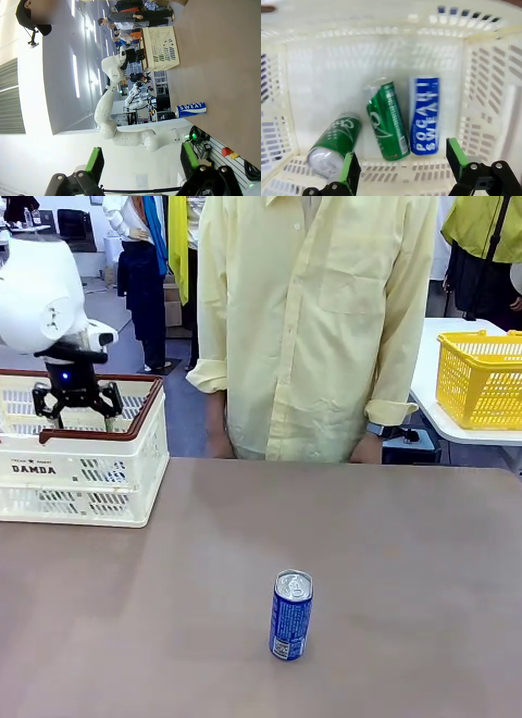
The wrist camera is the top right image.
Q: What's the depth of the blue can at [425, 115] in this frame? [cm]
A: approximately 22.1 centimetres
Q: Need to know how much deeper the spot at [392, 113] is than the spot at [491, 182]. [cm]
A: approximately 15.0 centimetres
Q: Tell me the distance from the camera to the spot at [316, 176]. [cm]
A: approximately 24.3 centimetres
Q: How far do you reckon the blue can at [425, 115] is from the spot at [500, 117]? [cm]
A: approximately 10.1 centimetres
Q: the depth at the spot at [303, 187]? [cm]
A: approximately 20.8 centimetres
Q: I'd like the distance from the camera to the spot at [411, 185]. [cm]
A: approximately 23.6 centimetres
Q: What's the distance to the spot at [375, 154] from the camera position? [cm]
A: approximately 30.0 centimetres
